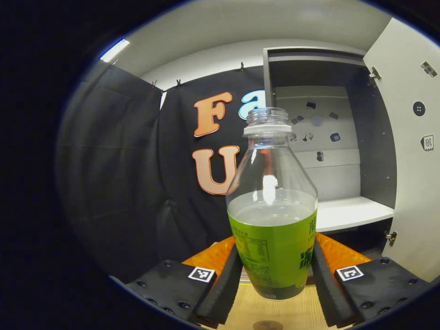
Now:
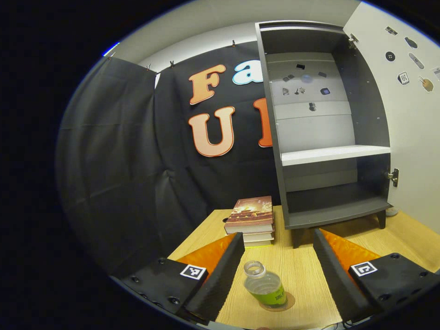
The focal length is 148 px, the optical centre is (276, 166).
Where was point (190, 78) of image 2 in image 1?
[195, 105]
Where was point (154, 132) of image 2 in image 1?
[157, 160]
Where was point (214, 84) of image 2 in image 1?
[220, 115]
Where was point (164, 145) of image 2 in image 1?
[166, 175]
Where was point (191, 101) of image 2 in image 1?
[195, 133]
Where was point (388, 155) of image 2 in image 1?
[390, 219]
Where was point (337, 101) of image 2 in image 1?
[346, 149]
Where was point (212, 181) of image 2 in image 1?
[213, 216]
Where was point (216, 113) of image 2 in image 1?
[220, 150]
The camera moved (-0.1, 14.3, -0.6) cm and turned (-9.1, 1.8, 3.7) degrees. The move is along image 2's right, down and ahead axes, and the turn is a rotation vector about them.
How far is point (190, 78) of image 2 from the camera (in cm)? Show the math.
Same point in image 1: (195, 105)
Lens distortion: too large to triangulate
Depth ≈ 74.3 cm
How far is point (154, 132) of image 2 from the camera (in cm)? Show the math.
Same point in image 1: (157, 160)
Lens distortion: too large to triangulate
Depth ≈ 71.5 cm
